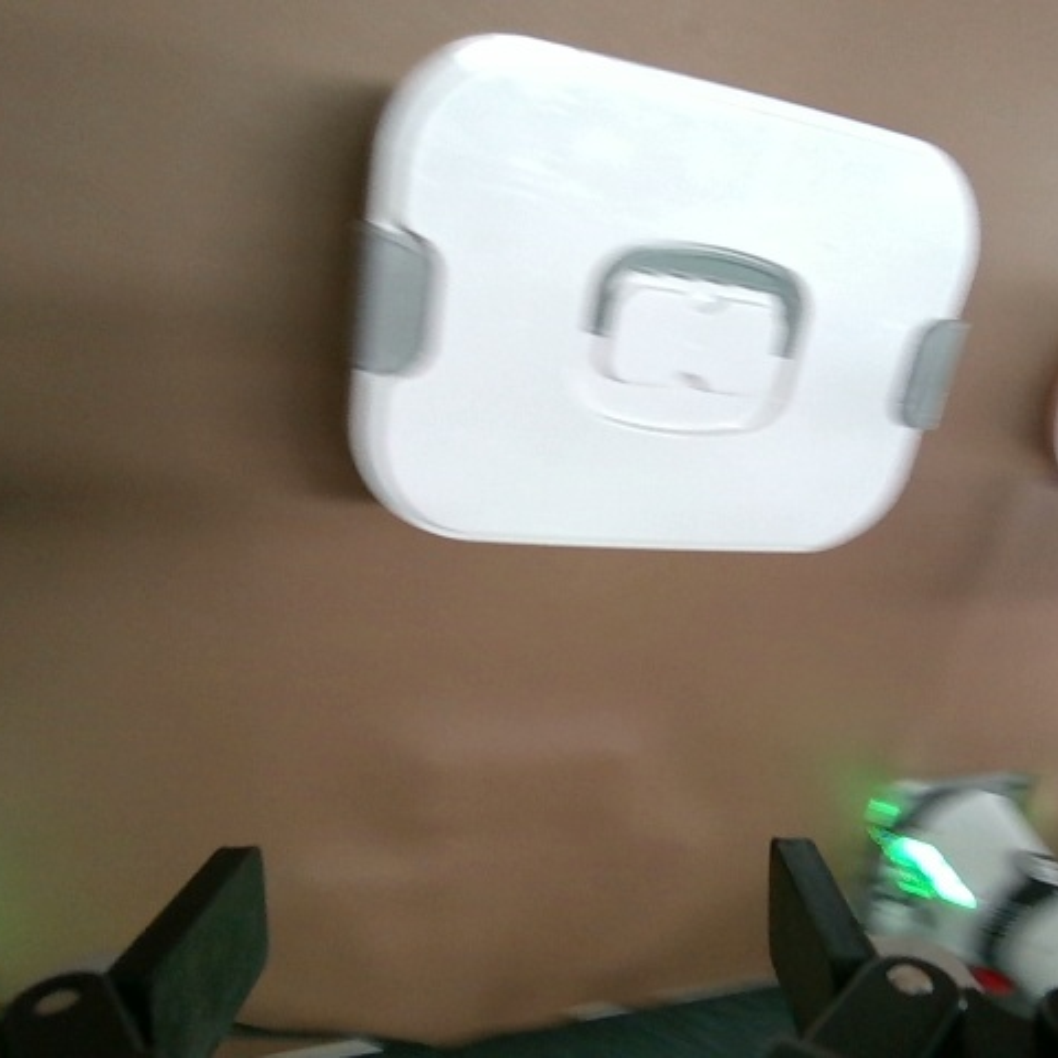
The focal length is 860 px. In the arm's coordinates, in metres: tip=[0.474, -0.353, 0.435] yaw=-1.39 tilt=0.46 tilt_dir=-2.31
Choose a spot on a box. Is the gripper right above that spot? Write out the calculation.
Box: at (666, 298)
Going straight down, the gripper lands at: (379, 420)
Error right in the picture ≈ 0.150 m
Error up in the picture ≈ 0.047 m
Picture right, in the arm's axes = (cos(yaw), sin(yaw)) = (cos(-1.39), sin(-1.39)) = (0.180, -0.984)
Picture up, in the arm's axes = (-sin(yaw), cos(yaw)) = (0.984, 0.180)
Move = error right * picture right + error up * picture up = 0.150 * (0.180, -0.984) + 0.047 * (0.984, 0.180) = (0.073, -0.139) m
New position = tip + move = (0.474, -0.353) + (0.073, -0.139) = (0.547, -0.492) m
Distance to move = sqrt(0.073^2 + (-0.139)^2) = 0.157 m
Lined up (within 0.02 m)? 0.157 >= 0.02, so no
